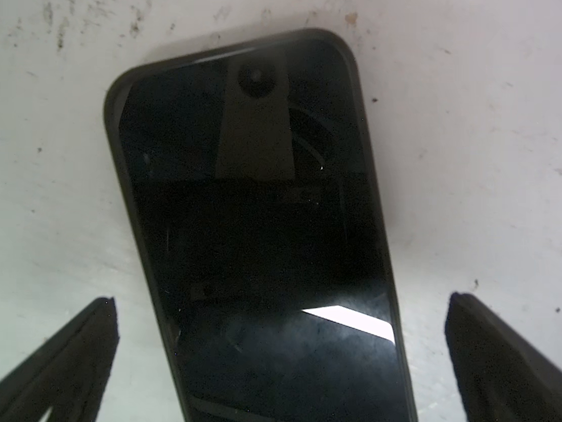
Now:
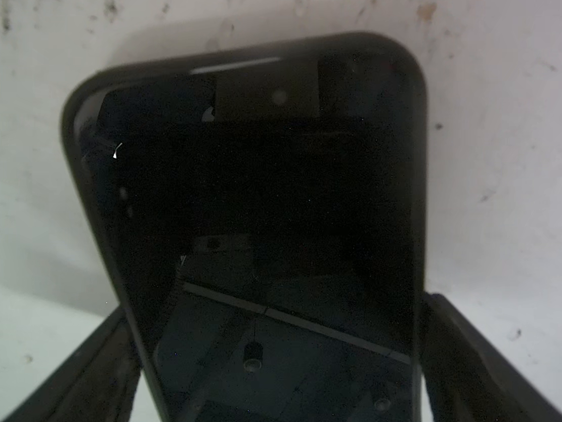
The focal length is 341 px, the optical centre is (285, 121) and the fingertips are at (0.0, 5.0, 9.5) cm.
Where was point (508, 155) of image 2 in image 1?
[430, 119]
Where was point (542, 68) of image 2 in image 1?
[440, 52]
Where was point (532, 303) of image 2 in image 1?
[480, 252]
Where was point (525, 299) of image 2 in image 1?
[473, 249]
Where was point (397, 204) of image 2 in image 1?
[354, 163]
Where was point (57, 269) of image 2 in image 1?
[78, 247]
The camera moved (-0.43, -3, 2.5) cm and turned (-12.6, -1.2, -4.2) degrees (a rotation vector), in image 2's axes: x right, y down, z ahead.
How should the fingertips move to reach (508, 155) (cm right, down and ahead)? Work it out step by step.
Match in image 1: (430, 119)
Lens distortion: small
With the camera's turn undone = (430, 119) rotated by (12.6, 1.2, 4.2) degrees = (444, 54)
Disparity in y = 54 − 155 = -101 px
Pixels from centre = 54 − 121 = -67 px
Depth = (focal length × move down − pixels from centre × move ahead) / disparity = (341 × (-3) − (-67) × 2.5) / (-101) = (-1023 − (-167.5)) / (-101) = -855.5 / (-101) = 8.5 cm
Right of the camera = (x − centre x) × depth / focal length = (508 − 285) × 8.5 / 341 = 5.6 cm
Down from the camera = (y − centre y) × depth / focal length = (155 − 121) × 8.5 / 341 = 0.8 cm
From the fingertips = (right, down, depth) − fingertips = (5.6, 0.8, 8.5) − (0.0, 5.0, 9.5) = (5.6, -4.2, -1.0) cm
Would closing now pinch that exact spot? no
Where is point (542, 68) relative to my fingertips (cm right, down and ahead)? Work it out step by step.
Match in image 1: (440, 52)
Lens distortion: small
With the camera's turn undone = (440, 52) rotated by (12.6, 1.2, 4.2) degrees = (468, -19)
Disparity in y = -19 − 68 = -87 px
Pixels from centre = -19 − 121 = -140 px
Depth = (focal length × move down − pixels from centre × move ahead) / disparity = (341 × (-3) − (-140) × 2.5) / (-87) = (-1023 − (-350)) / (-87) = -673 / (-87) = 7.7 cm
Right of the camera = (x − centre x) × depth / focal length = (542 − 285) × 7.7 / 341 = 5.8 cm
Down from the camera = (y − centre y) × depth / focal length = (68 − 121) × 7.7 / 341 = -1.2 cm
From the fingertips = (right, down, depth) − fingertips = (5.8, -1.2, 7.7) − (0.0, 5.0, 9.5) = (5.8, -6.2, -1.8) cm
Would closing now pinch that exact spot? no
